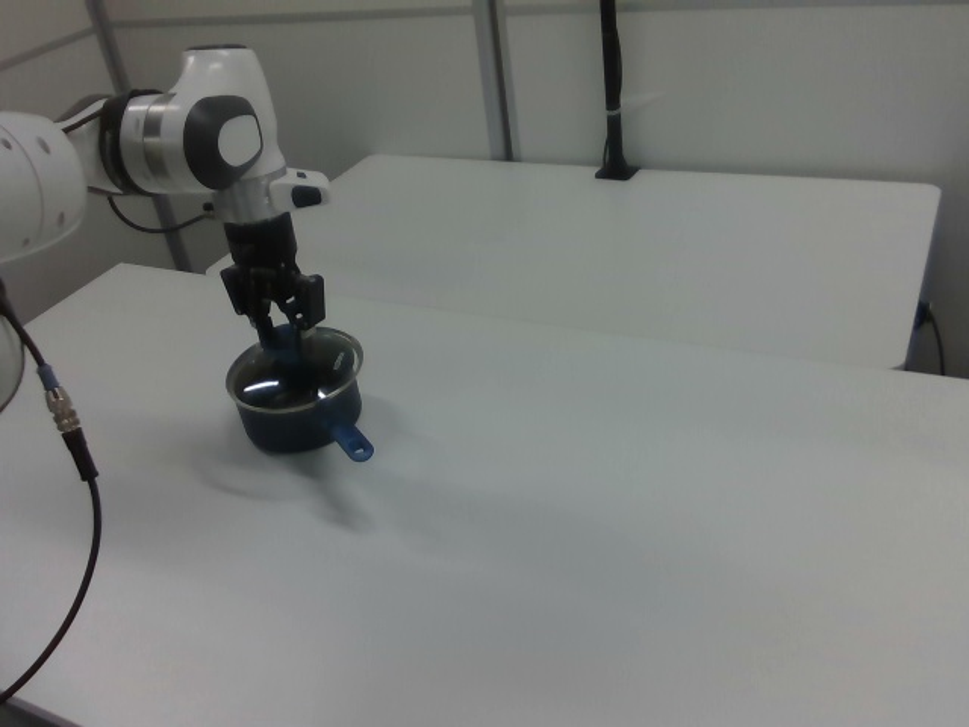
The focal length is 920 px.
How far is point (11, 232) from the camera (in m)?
0.660
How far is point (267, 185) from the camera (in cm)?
99.7
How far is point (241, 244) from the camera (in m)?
1.028
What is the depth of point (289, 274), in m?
1.052
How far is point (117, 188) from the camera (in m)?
0.930
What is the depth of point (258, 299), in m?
1.105
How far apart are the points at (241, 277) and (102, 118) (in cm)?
25.9
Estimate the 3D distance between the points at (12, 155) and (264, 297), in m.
0.443
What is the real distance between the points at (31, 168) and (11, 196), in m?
0.029
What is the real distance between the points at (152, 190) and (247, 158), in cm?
10.1
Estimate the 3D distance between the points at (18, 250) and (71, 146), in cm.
9.3
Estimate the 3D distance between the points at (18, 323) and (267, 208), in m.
0.422
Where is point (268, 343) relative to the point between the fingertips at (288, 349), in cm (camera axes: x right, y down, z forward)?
-2.7, -0.8, 1.1
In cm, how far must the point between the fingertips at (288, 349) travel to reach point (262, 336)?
3.5
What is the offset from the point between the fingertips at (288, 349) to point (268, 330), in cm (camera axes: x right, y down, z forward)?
-2.6, -2.3, 0.7
